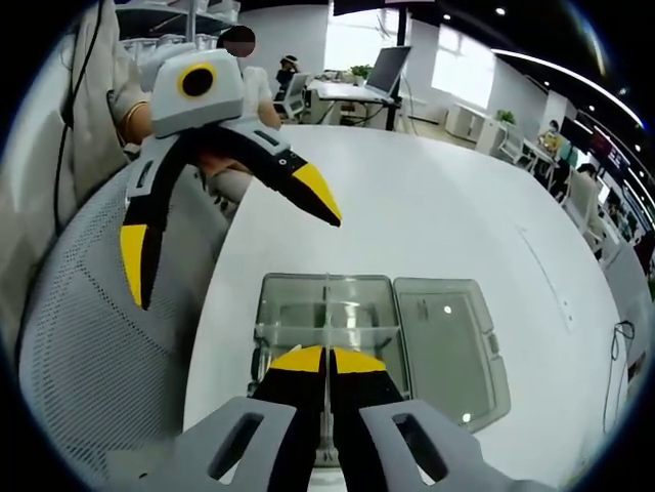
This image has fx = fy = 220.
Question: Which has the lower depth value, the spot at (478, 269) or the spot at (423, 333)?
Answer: the spot at (423, 333)

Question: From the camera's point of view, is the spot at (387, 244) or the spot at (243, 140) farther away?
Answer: the spot at (387, 244)

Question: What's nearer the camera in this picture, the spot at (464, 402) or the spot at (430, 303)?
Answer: the spot at (464, 402)

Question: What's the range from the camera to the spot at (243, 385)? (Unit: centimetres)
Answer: about 16 centimeters

